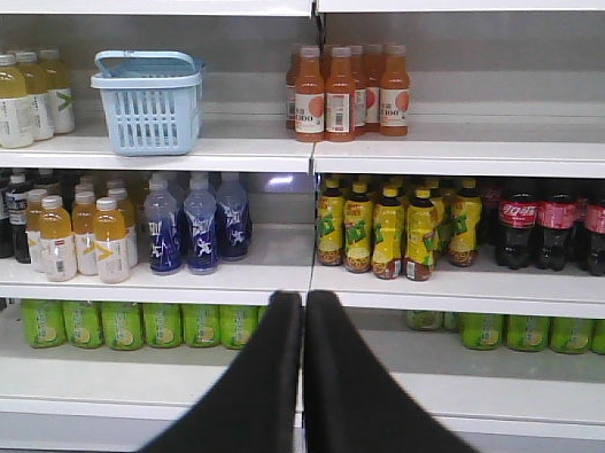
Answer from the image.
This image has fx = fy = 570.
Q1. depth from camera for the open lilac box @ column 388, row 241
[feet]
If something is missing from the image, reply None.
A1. None

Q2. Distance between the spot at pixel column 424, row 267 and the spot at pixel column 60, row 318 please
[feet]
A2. 3.0

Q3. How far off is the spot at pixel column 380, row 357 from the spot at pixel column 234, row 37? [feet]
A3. 2.8

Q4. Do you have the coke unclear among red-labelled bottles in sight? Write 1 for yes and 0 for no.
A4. 1

